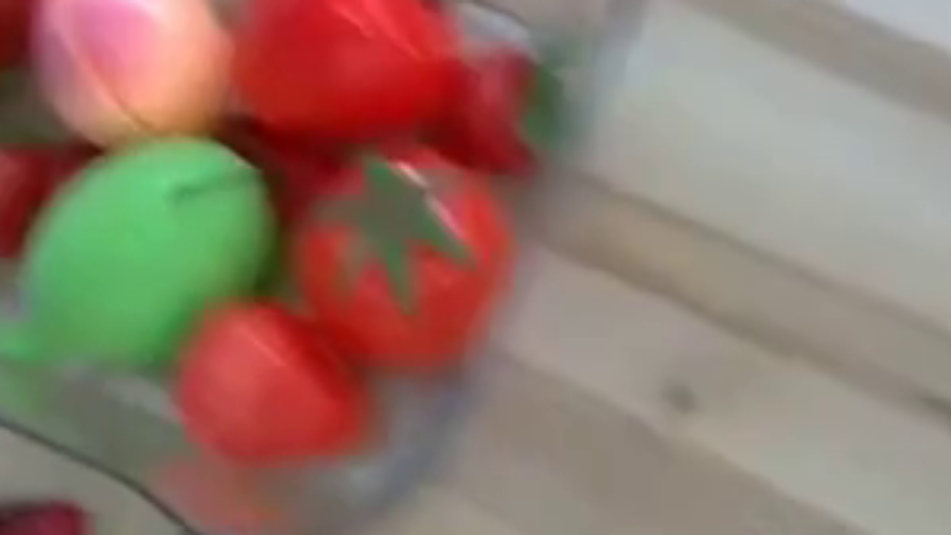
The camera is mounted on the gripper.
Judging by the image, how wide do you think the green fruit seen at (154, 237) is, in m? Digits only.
0.055
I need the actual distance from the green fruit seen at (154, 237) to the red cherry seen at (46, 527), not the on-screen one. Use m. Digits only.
0.088
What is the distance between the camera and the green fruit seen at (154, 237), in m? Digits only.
0.260
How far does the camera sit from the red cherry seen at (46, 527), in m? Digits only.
0.287
